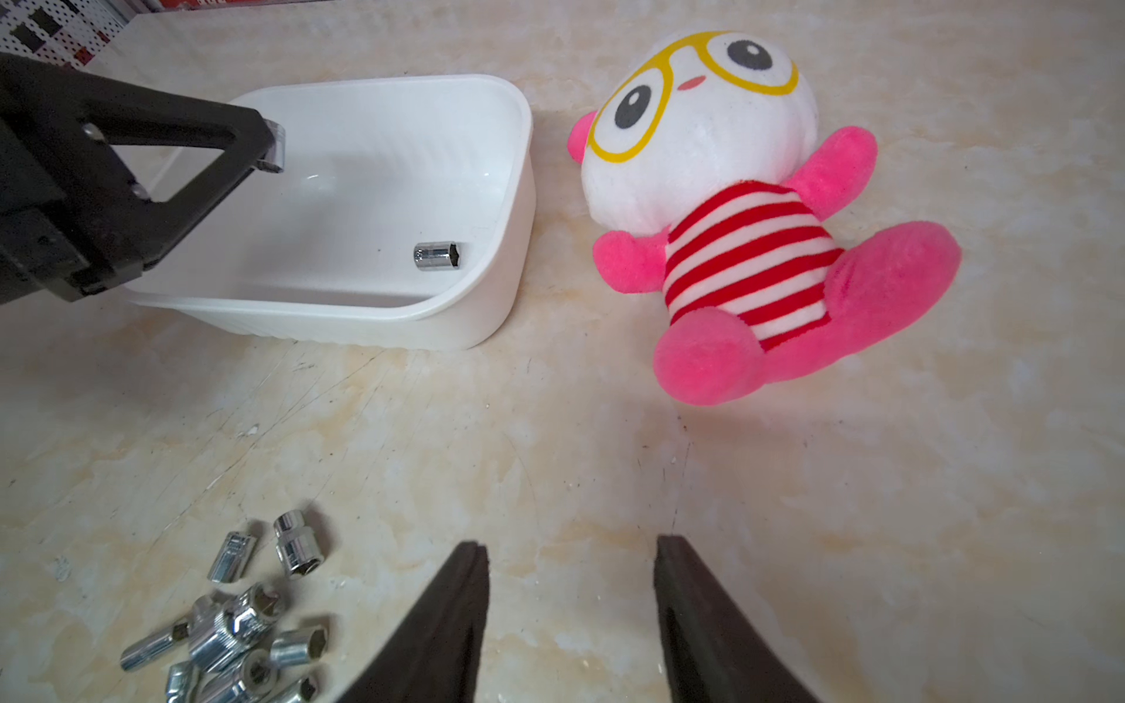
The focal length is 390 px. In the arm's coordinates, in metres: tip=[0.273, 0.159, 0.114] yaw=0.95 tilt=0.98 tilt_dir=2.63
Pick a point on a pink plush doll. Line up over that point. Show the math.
Pink plush doll: pixel (712, 188)
Going straight down, the gripper lands at: (599, 577)
Gap right in the image: about 0.061 m
Gap up in the image: about 0.141 m
Image right, in the arm's axes = (cos(yaw), sin(yaw)) = (cos(0.95), sin(0.95)) = (0.582, 0.813)
Image up, in the arm's axes = (-sin(yaw), cos(yaw)) = (-0.813, 0.582)
Move = gap right * image right + gap up * image up = 0.061 * (0.582, 0.813) + 0.141 * (-0.813, 0.582) = (-0.079, 0.132) m
New position = tip + move = (0.273, 0.159) + (-0.079, 0.132) = (0.194, 0.291) m
Distance to move = sqrt((-0.079)^2 + 0.132^2) = 0.154 m
Lined up already (within 0.02 m)? 0.154 >= 0.02, so no
